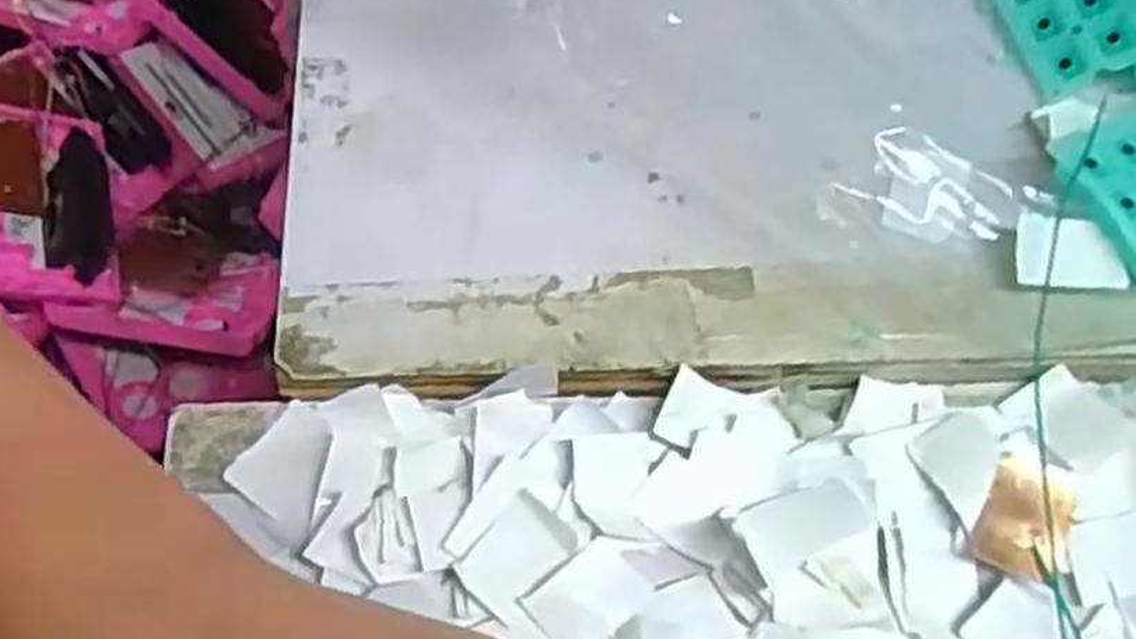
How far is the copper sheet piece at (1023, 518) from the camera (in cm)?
28.2
